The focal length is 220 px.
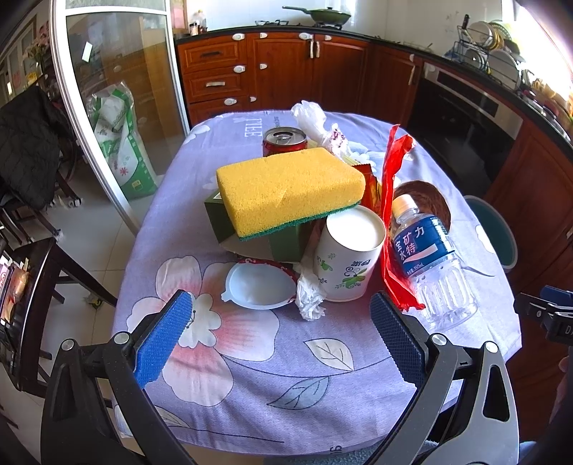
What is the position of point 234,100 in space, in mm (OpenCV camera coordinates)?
(-288, -843, 1203)

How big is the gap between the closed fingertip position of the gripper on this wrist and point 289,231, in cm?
6.5

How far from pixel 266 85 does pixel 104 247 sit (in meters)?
1.306

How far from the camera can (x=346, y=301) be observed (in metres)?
0.214

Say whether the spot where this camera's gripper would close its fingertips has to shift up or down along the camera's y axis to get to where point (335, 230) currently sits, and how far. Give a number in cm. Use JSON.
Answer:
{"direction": "up", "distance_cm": 3.6}

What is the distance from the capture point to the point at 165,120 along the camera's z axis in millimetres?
960

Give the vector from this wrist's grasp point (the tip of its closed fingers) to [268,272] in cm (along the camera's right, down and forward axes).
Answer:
(-1.1, 0.5, 8.7)

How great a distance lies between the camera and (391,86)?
92.5 cm

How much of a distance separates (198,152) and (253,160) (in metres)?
0.268

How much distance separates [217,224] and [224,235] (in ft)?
0.064

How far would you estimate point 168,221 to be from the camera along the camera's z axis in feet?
0.927

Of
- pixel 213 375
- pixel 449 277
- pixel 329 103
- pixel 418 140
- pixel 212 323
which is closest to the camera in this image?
pixel 213 375

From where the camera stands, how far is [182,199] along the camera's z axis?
1.017 ft

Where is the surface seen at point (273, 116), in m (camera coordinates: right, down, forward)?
(-0.017, -0.295, 0.505)

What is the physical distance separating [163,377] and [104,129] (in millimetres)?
1186

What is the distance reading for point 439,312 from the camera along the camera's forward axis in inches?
7.82

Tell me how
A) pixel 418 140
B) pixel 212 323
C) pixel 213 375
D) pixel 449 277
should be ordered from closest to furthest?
1. pixel 213 375
2. pixel 212 323
3. pixel 449 277
4. pixel 418 140

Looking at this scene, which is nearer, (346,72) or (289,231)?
(289,231)

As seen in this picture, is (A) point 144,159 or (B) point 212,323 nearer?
(B) point 212,323

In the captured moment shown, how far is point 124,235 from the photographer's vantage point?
883mm

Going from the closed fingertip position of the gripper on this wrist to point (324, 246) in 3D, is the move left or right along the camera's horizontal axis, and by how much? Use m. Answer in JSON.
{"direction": "right", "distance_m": 0.038}

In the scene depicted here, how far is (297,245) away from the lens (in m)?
0.197

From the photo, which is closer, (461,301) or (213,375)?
(213,375)

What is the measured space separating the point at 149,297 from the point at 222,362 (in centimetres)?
11.3

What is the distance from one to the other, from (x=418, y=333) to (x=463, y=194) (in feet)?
2.986

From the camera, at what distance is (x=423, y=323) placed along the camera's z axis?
0.630 ft

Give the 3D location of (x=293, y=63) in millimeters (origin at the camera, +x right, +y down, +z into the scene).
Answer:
(83, -1024, 1047)
